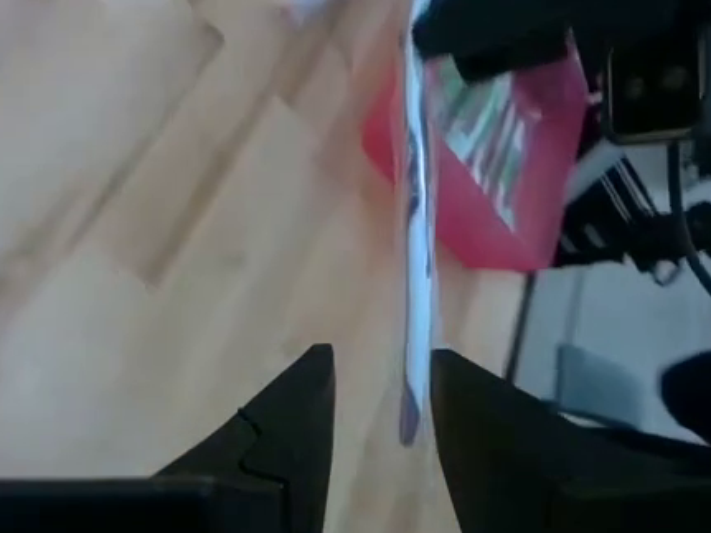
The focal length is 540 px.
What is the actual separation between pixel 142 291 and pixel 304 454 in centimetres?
22.1

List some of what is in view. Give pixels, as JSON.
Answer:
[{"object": "toothbrush", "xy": [414, 254]}]

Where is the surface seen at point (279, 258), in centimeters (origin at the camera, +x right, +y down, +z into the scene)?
(-4.7, -0.5, 33.0)

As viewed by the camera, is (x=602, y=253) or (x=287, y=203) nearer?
(x=287, y=203)

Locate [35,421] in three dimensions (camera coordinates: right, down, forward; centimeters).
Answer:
(-13.8, 6.7, 22.3)

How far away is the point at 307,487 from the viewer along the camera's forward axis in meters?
0.071

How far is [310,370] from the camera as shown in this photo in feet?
0.304

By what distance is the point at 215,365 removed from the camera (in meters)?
0.288

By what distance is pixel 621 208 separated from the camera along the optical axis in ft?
2.375

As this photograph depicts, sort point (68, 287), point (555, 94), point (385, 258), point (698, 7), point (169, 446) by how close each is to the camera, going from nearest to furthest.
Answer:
point (698, 7) → point (68, 287) → point (169, 446) → point (385, 258) → point (555, 94)

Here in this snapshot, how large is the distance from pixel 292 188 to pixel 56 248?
0.150 m

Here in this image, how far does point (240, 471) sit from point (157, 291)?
0.754 feet

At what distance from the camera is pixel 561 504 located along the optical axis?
0.058 metres

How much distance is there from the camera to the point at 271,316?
320 mm

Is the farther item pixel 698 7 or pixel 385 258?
pixel 385 258

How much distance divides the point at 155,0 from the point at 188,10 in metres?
0.020

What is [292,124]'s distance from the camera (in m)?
0.353

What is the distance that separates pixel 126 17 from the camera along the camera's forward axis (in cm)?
27.8
